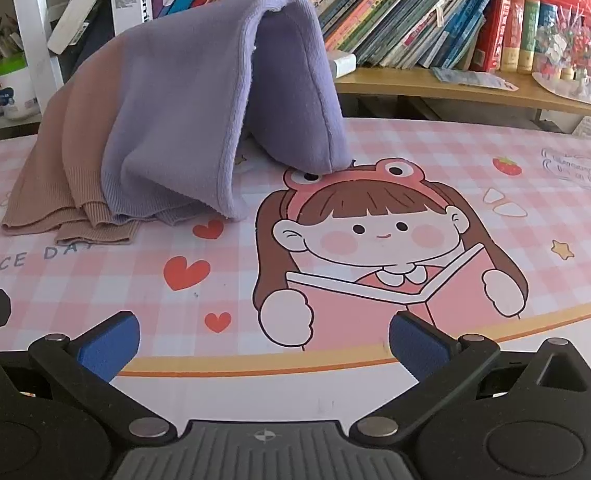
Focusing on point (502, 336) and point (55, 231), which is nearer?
point (502, 336)

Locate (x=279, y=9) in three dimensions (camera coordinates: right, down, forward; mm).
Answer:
(-8, -151, 225)

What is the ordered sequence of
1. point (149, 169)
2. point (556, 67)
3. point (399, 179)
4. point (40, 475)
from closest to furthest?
1. point (40, 475)
2. point (149, 169)
3. point (399, 179)
4. point (556, 67)

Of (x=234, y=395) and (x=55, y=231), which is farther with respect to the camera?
(x=55, y=231)

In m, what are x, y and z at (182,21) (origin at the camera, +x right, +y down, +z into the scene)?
(-0.087, -0.172, 0.264)

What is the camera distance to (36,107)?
1.557 ft

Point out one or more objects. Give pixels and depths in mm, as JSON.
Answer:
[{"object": "garment", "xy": [181, 104], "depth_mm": 267}]

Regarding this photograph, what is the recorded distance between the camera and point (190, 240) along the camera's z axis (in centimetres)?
28.7

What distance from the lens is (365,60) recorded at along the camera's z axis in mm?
493

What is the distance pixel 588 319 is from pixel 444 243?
0.446 ft

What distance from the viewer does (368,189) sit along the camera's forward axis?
0.344 metres

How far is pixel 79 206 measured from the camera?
28.5 cm

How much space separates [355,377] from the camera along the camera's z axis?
0.676ft

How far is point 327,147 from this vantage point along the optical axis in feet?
1.070

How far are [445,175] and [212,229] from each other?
0.235 m

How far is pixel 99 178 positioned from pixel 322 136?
19.3cm

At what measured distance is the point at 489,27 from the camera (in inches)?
18.16

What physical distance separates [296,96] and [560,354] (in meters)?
0.276
